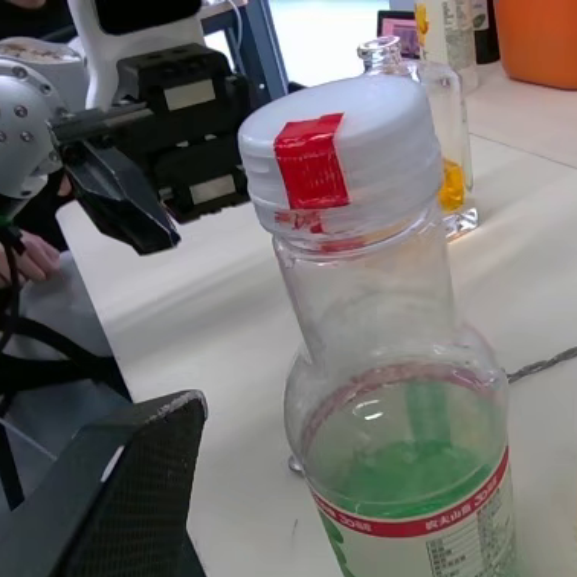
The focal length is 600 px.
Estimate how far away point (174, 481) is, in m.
0.087
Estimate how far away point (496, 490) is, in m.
0.165
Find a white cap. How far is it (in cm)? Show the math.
Pixel: (385, 151)
Opposite edges: (249, 180), (435, 137)
Apparent size = sqrt((435 - 249)^2 + (180 - 137)^2) = 191 px
True size: about 3.6 cm
Depth = focal length * true size / apparent size = 600 * 3.6 / 191 = 11.3 cm
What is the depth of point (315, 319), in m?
0.136
